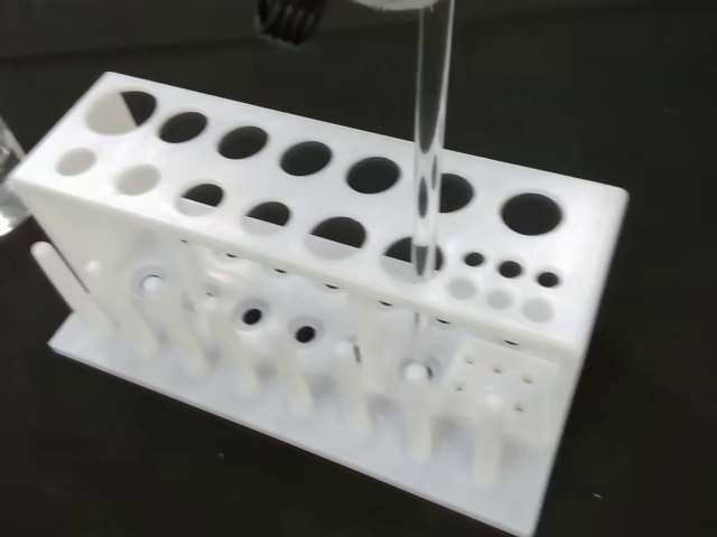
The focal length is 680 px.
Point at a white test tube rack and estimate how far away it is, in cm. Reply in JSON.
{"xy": [281, 257], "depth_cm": 23.5}
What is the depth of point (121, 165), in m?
0.271
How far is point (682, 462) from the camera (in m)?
0.270
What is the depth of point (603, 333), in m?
0.307
